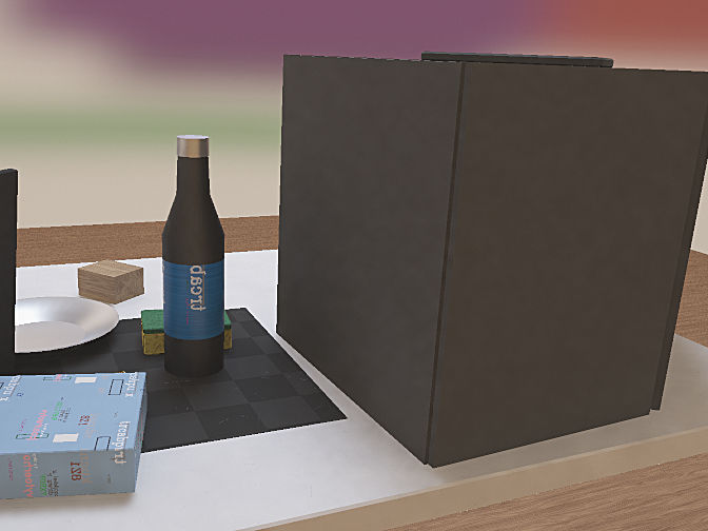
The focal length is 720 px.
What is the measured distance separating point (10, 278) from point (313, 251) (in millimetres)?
284

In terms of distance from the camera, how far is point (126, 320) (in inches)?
32.97

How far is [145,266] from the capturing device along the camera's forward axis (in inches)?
41.56

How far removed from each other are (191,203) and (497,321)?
11.73 inches

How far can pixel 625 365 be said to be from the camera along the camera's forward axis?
65.5 centimetres

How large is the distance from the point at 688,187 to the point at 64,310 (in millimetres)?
660

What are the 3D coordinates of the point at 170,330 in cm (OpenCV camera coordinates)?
(-17.9, 6.3, 69.4)

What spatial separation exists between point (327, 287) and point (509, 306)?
0.658 ft

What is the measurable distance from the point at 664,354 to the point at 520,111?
29.9 centimetres

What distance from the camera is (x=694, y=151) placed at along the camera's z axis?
0.622 meters

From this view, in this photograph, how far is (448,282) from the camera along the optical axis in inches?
21.10

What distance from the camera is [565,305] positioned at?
0.597 meters

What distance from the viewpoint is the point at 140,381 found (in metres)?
0.605

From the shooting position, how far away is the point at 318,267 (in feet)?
2.352

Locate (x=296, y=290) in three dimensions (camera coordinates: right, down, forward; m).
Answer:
(-0.061, 0.026, 0.770)

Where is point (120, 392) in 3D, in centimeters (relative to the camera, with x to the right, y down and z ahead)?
(-19.2, 10.4, 58.5)

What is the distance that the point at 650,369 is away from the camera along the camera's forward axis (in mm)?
674

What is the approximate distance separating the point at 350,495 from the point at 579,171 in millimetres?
300
